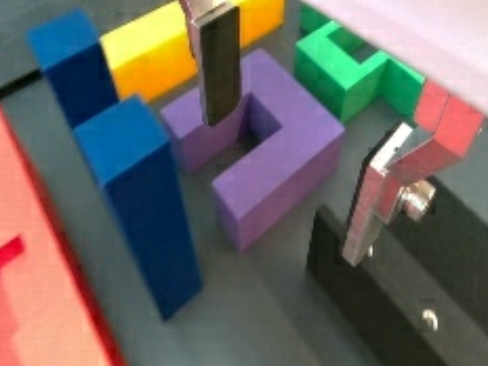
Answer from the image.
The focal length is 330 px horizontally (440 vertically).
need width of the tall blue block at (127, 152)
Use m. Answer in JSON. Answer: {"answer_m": 0.029}
